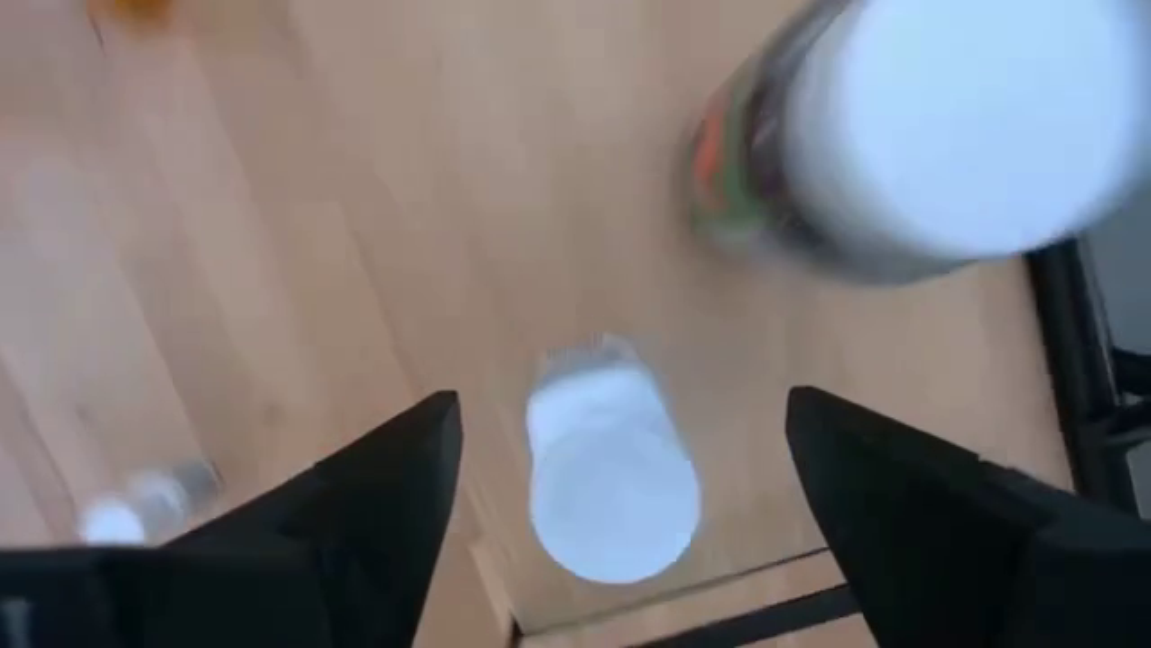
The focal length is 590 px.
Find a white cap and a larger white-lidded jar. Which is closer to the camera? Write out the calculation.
White cap: at (612, 472), depth: about 14.1 cm
Larger white-lidded jar: at (936, 125), depth: about 9.2 cm
Depths: 9.2 < 14.1
Closer: larger white-lidded jar
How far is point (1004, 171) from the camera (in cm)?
9.2
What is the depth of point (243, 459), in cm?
36.8
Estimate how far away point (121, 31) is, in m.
0.34
